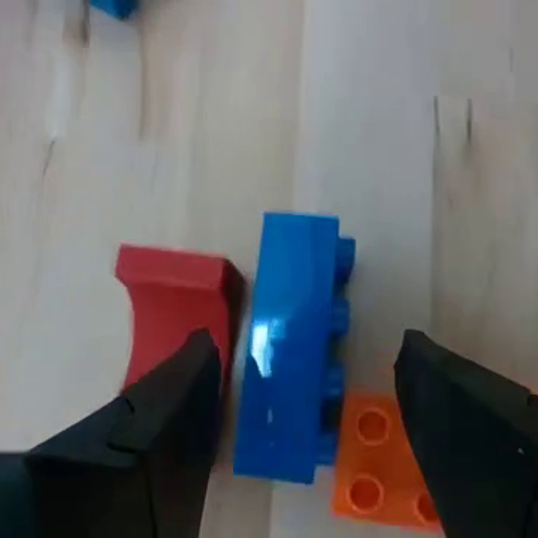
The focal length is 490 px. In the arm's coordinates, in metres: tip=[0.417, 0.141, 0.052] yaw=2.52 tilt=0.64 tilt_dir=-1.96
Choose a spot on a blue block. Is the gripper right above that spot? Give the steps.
Blue block: pixel (284, 443)
Going straight down, the gripper lands at: (307, 359)
Offset right in the image ≈ -0.005 m
Offset up in the image ≈ -0.018 m
Image right, in the arm's axes = (cos(yaw), sin(yaw)) = (cos(2.52), sin(2.52)) = (-0.813, 0.582)
Image up, in the arm's axes = (-sin(yaw), cos(yaw)) = (-0.582, -0.813)
Move = offset right × image right + offset up × image up = -0.005 × (-0.813, 0.582) + (-0.018) × (-0.582, -0.813) = (0.015, 0.012) m
Goal = tip + move = (0.417, 0.141) + (0.015, 0.012) = (0.432, 0.153) m
Distance to move = √(0.015² + 0.012²) = 0.019 m
Lined up (within 0.02 m)? 0.019 < 0.02, so yes
